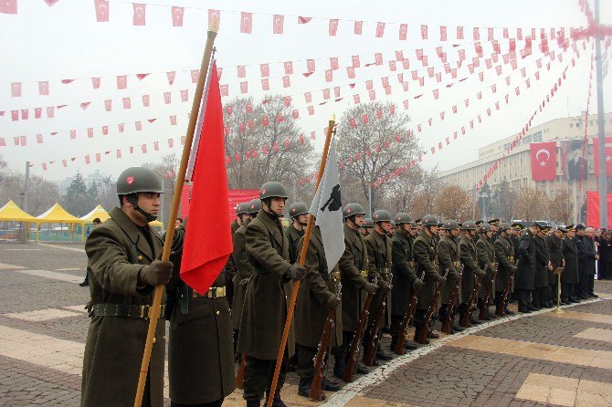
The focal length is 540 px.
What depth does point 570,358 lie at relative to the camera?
8.02 meters

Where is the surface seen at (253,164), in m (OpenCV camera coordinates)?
(-4.35, -3.22, 45.03)

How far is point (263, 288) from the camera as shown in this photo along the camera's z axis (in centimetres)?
543

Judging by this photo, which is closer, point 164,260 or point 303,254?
point 164,260

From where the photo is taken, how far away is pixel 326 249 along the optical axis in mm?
5414

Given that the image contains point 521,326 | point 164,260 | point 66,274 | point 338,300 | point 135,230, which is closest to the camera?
point 164,260

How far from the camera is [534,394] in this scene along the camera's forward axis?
20.1 feet

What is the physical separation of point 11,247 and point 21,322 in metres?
26.3

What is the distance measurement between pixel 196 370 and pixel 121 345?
808mm

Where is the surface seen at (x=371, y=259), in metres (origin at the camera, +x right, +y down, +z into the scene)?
(0.93, 0.80, 7.77)

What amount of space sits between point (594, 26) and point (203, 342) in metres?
18.2

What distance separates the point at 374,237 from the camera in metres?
7.98

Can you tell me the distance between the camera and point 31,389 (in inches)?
231

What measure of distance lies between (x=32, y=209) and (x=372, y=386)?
82.6 m

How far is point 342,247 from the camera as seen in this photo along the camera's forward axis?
18.0 feet

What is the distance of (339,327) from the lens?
644 cm

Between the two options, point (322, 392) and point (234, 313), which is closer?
point (322, 392)

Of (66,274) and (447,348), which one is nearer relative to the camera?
(447,348)

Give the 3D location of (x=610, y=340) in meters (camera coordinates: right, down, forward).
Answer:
(5.29, 2.39, 9.45)

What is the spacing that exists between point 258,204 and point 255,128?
112ft

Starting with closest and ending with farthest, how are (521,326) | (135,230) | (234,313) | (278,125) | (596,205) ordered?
(135,230) → (234,313) → (521,326) → (596,205) → (278,125)

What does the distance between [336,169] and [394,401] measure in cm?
257

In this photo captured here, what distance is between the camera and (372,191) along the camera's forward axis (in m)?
41.0
